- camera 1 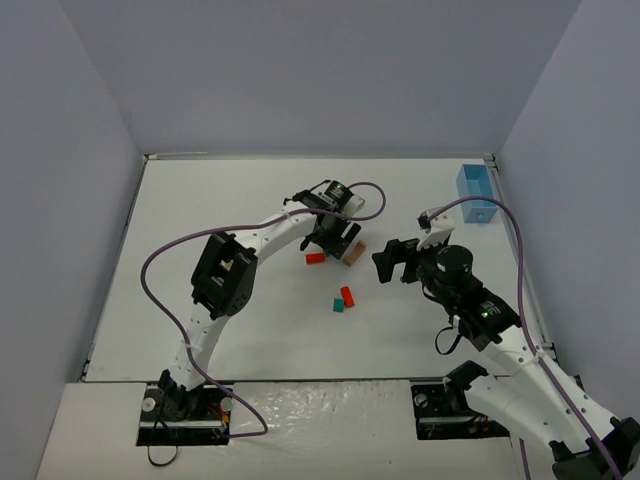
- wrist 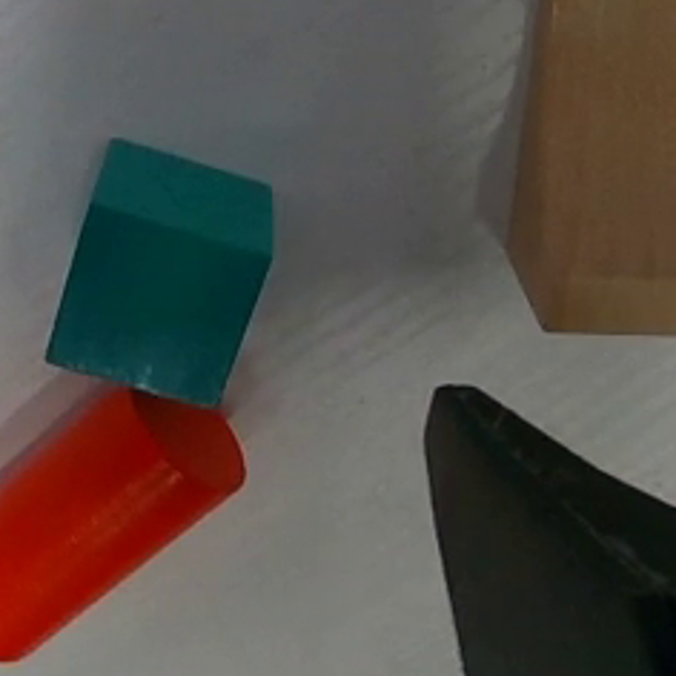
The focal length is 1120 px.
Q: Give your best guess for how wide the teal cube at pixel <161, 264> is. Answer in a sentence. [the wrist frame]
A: It measures about 0.024 meters.
